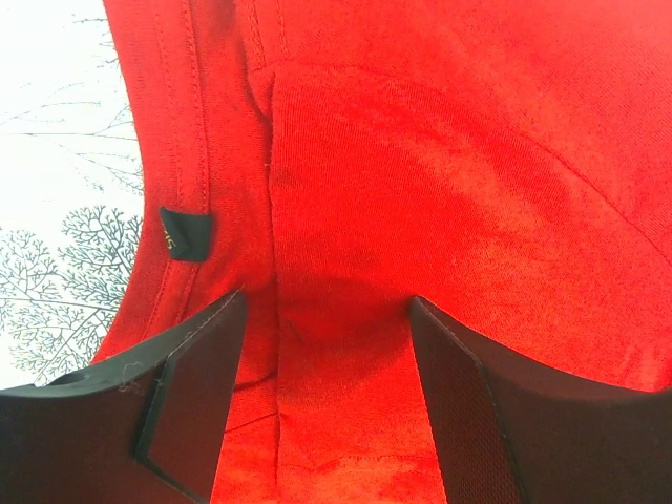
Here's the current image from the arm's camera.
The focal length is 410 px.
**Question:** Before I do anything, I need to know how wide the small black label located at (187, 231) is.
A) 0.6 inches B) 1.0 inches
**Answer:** A)

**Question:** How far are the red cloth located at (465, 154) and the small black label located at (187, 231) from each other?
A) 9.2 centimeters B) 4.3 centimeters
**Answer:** A)

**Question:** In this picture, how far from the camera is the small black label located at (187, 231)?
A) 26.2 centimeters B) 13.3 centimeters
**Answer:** B)

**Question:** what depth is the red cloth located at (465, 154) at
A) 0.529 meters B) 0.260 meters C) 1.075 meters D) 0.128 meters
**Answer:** D)

